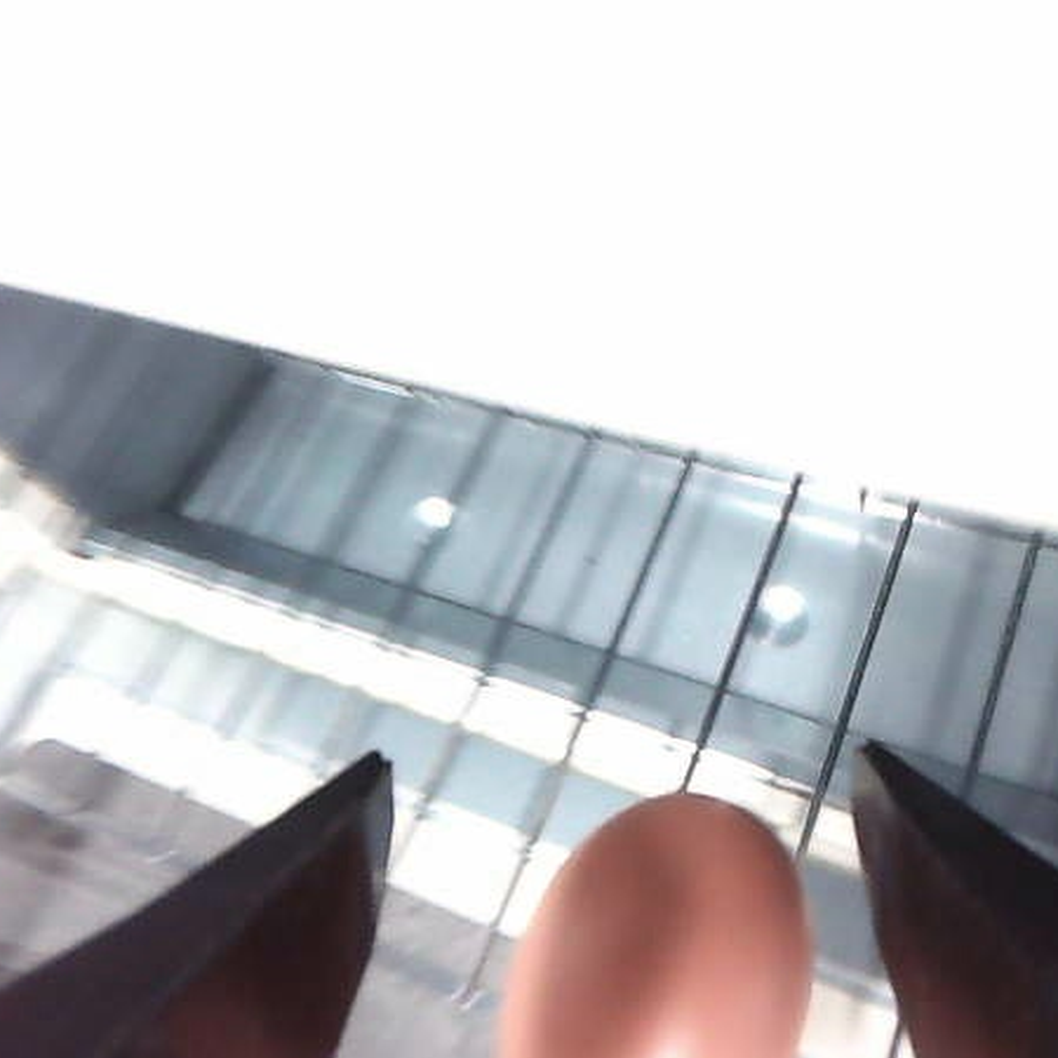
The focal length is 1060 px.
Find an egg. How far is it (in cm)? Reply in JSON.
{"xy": [661, 960], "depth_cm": 13.3}
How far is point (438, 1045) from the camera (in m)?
0.253
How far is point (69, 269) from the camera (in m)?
0.103
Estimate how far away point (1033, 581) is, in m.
0.266
